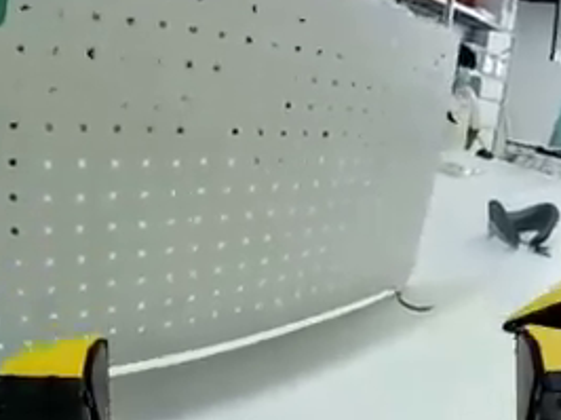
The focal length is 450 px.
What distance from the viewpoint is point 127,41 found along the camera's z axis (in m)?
0.28

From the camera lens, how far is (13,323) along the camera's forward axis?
1.002ft

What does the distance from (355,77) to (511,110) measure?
5178 mm

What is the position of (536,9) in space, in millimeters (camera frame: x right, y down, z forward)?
(3237, -2400, 4510)

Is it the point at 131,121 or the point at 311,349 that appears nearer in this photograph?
the point at 131,121

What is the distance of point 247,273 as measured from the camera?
1.424 ft

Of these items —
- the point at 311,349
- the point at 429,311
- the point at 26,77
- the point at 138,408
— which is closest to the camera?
the point at 26,77

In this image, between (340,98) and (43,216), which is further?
(340,98)

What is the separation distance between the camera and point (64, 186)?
0.973 feet

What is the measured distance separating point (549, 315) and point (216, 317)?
1.020ft

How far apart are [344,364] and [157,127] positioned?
1.012 feet

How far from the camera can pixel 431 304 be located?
59.8 centimetres

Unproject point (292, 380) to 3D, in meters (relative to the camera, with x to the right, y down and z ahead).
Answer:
(0.010, 0.171, 0.422)

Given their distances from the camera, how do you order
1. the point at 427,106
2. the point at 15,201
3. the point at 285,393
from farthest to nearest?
the point at 427,106
the point at 285,393
the point at 15,201

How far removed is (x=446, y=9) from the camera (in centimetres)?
339.1

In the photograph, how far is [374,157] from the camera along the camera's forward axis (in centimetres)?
48.6

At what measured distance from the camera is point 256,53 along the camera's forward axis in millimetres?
350

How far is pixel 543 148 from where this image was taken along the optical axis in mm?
1856

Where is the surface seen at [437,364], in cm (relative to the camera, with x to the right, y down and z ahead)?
(17.3, 18.1, 46.5)

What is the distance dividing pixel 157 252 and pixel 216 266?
0.06 m

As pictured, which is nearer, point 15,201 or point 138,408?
point 15,201

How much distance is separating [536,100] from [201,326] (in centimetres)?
534.5

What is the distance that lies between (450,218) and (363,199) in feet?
1.89
